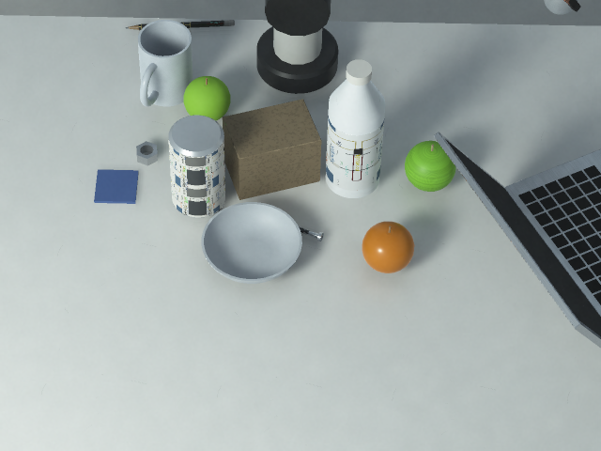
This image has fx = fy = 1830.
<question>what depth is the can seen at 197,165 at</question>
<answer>around 7.1 ft</answer>
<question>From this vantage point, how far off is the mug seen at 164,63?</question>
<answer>around 7.5 ft</answer>
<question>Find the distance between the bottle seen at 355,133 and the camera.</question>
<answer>around 7.1 ft</answer>
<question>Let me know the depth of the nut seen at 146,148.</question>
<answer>around 7.5 ft</answer>
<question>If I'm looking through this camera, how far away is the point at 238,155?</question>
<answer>around 7.2 ft</answer>
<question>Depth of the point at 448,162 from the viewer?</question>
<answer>around 7.3 ft</answer>
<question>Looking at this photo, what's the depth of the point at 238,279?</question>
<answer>around 7.0 ft</answer>
